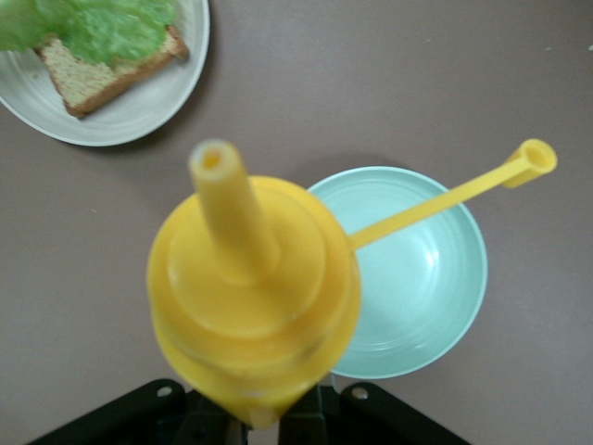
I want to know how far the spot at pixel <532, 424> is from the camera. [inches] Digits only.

14.8

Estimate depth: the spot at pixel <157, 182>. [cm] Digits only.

33.3

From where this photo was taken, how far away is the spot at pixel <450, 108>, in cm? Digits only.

31.5

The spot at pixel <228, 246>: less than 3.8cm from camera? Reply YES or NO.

NO

